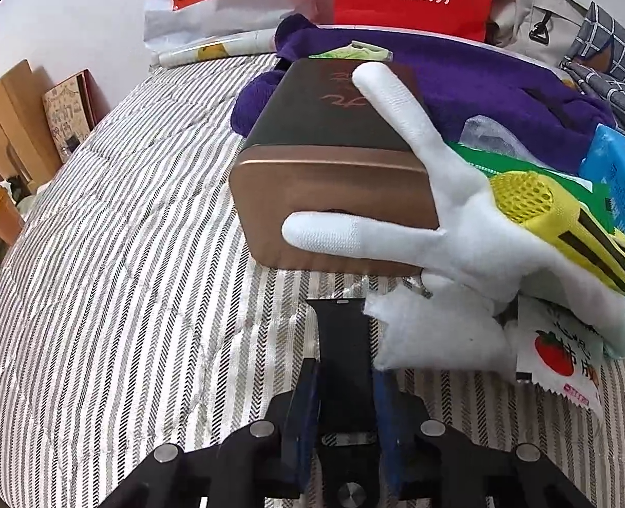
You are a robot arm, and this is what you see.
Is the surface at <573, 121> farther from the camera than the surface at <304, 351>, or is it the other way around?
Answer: surface at <573, 121>
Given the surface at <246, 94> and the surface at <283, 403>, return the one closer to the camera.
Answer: surface at <283, 403>
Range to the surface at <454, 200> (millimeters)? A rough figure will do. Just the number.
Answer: 96
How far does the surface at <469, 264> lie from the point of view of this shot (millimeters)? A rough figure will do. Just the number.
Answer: 105
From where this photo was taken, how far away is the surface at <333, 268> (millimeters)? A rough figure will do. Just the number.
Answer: 148
